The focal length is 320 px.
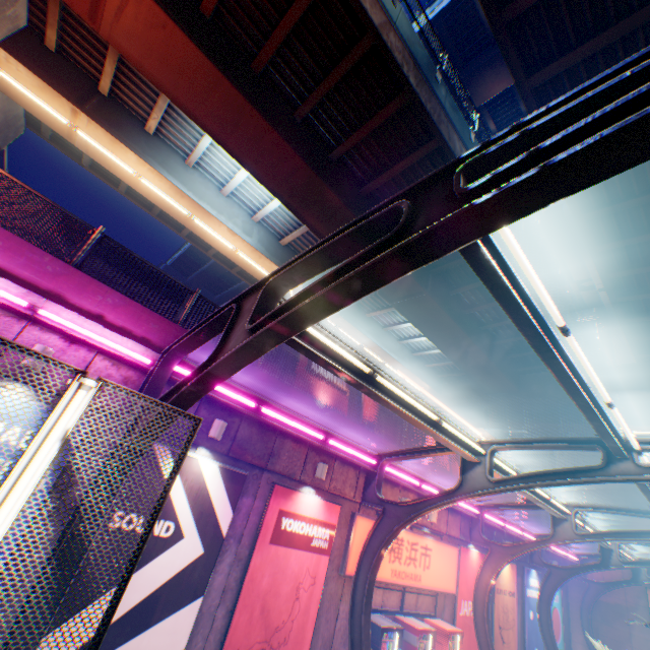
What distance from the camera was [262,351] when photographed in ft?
13.0

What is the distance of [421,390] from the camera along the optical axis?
24875mm

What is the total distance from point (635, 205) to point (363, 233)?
1230 centimetres

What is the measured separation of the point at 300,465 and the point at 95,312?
21.2 feet

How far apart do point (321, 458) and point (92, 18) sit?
1393 cm

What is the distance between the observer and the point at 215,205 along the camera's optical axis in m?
14.5

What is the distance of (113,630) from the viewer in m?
5.90

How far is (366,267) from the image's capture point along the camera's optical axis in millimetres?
2840

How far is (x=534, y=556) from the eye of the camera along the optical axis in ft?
56.6

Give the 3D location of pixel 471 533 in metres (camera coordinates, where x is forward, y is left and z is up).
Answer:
(13.63, -6.16, -8.75)

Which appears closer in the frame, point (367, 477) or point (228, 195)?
point (367, 477)

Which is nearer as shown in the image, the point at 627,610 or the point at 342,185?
the point at 342,185

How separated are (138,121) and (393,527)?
55.3 ft

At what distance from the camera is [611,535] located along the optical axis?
35.5 ft

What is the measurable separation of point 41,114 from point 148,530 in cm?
1597

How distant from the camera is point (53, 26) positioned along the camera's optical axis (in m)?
10.5

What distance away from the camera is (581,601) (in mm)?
20156

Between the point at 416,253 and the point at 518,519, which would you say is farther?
the point at 518,519

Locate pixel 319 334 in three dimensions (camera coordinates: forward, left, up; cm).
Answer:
(504, 9, -15)

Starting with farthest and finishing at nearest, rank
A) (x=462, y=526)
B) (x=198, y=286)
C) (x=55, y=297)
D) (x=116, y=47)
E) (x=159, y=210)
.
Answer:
(x=198, y=286) > (x=159, y=210) > (x=462, y=526) > (x=116, y=47) > (x=55, y=297)

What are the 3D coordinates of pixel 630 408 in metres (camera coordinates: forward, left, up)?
(17.62, -16.55, -4.54)

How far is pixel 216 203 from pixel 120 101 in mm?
4833

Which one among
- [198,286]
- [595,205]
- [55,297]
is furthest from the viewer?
[198,286]
